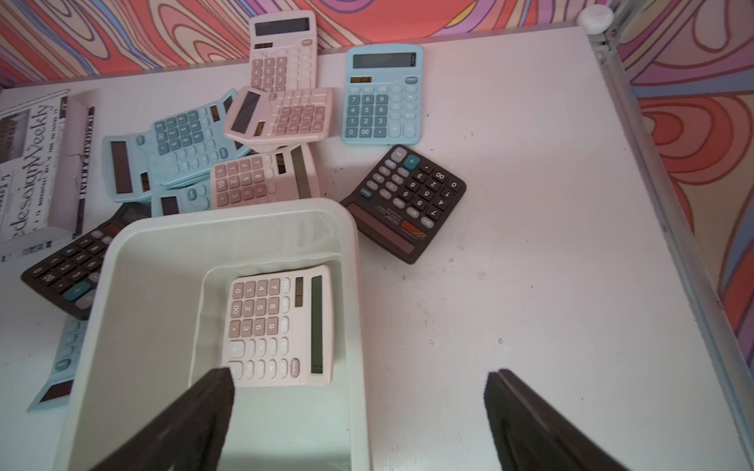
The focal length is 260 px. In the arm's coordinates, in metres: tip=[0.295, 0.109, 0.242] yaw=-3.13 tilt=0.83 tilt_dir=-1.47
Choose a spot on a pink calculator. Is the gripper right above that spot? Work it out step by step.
Pink calculator: at (278, 326)
Going straight down, the gripper lands at: (383, 356)
Error right in the image ~ -0.122 m
Error up in the image ~ 0.029 m
Image right, in the arm's axes = (cos(yaw), sin(yaw)) = (cos(-3.13), sin(-3.13)) = (-1.000, -0.012)
Image up, in the arm's axes = (-sin(yaw), cos(yaw)) = (0.012, -1.000)
Move = error right * image right + error up * image up = -0.122 * (-1.000, -0.012) + 0.029 * (0.012, -1.000) = (0.122, -0.028) m
New position = tip + move = (0.295, 0.109) + (0.122, -0.028) = (0.417, 0.081) m
Distance to move = sqrt(0.122**2 + (-0.028)**2) = 0.125 m
Lined up (within 0.02 m)? 0.125 >= 0.02, so no
